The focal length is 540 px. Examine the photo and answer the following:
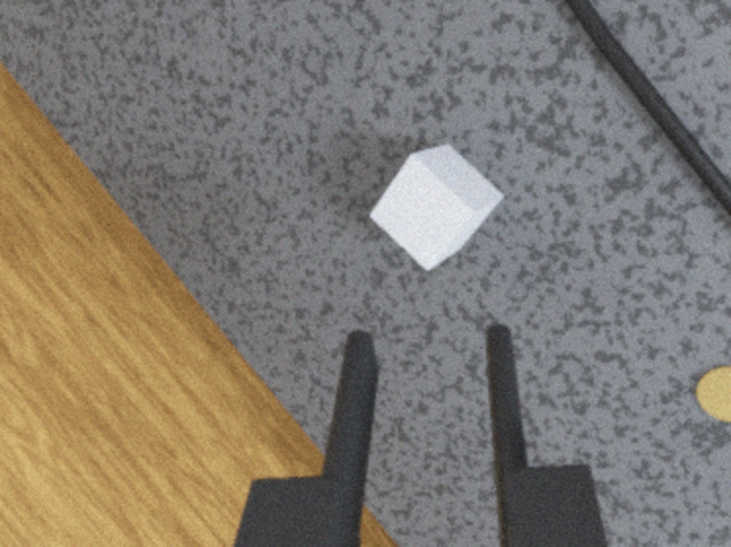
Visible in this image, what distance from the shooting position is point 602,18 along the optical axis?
184 millimetres

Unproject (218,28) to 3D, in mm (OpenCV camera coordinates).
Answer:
(-67, -119, 281)

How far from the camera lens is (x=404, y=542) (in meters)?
0.33

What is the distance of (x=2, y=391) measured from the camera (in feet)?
1.94

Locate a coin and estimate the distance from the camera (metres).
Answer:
[730,393], 0.196 metres

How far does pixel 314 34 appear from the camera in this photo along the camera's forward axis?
0.25m

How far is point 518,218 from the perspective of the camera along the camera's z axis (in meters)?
0.23

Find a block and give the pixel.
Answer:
(436, 204)

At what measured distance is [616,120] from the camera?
192 mm

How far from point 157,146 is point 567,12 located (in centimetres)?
23.5

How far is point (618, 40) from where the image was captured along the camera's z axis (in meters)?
0.18

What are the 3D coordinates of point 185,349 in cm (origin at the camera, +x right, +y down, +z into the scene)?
(-21.1, 9.3, 72.0)

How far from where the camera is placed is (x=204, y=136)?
310 mm
